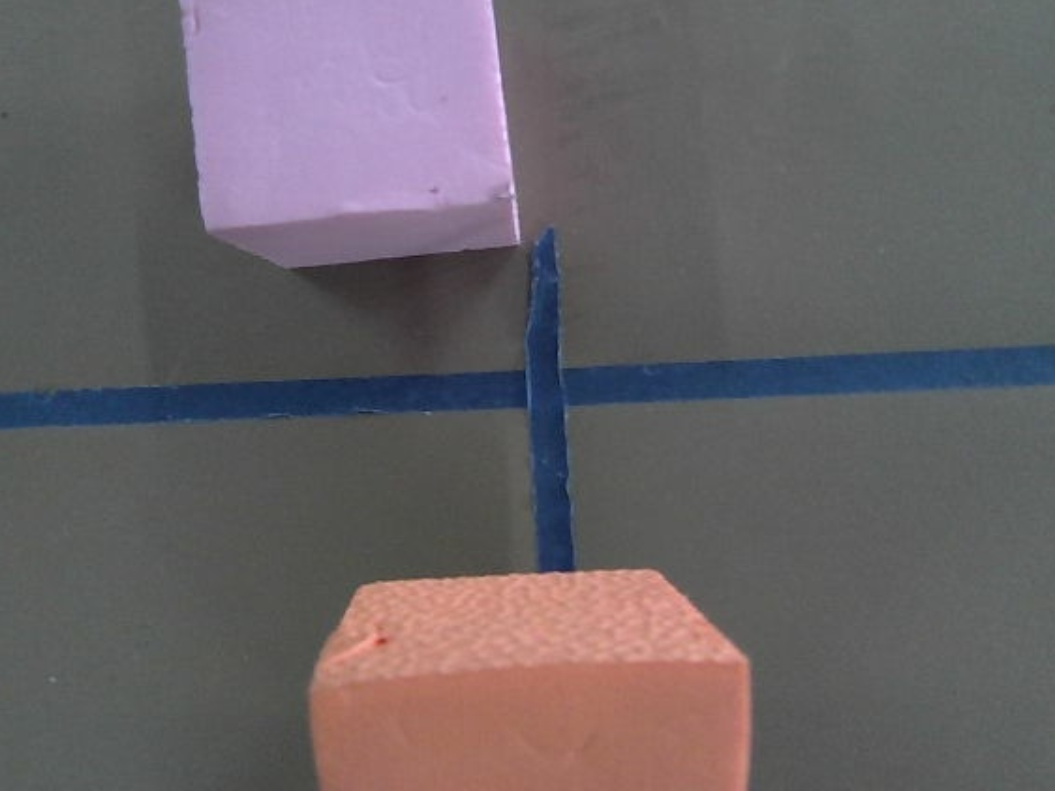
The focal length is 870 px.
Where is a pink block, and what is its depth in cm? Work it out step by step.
Location: (340, 38)
Edge pixels: (191, 108), (497, 72)
Size in pixels = sqrt((497 - 191)^2 + (108 - 72)^2) = 308 px
Physical size: about 6.1 cm
Distance from the camera = focal length * physical size / size in pixels = 870 * 6.1 / 308 = 17.2 cm
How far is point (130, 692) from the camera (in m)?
0.228
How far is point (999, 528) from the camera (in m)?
0.216
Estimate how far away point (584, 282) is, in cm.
22.6
